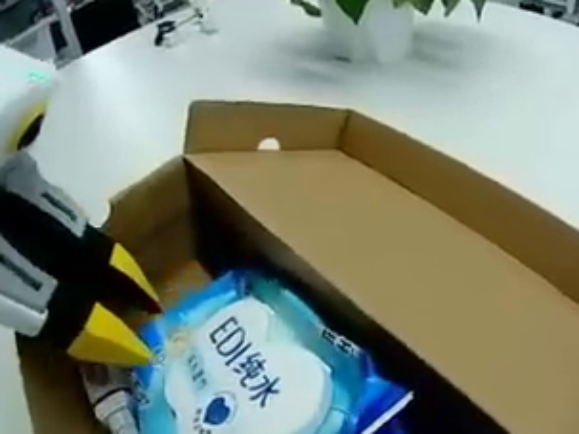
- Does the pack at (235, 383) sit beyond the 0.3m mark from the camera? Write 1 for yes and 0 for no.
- 0
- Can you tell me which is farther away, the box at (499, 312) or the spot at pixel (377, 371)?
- The farther one is the box at (499, 312).
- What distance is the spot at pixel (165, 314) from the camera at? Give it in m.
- Roughly 0.233m from the viewpoint.
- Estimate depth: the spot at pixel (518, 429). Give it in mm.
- It's 104mm away.
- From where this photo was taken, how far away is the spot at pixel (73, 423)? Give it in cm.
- Its depth is about 17.8cm.
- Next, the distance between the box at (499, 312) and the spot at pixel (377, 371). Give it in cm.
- Roughly 7.6cm.
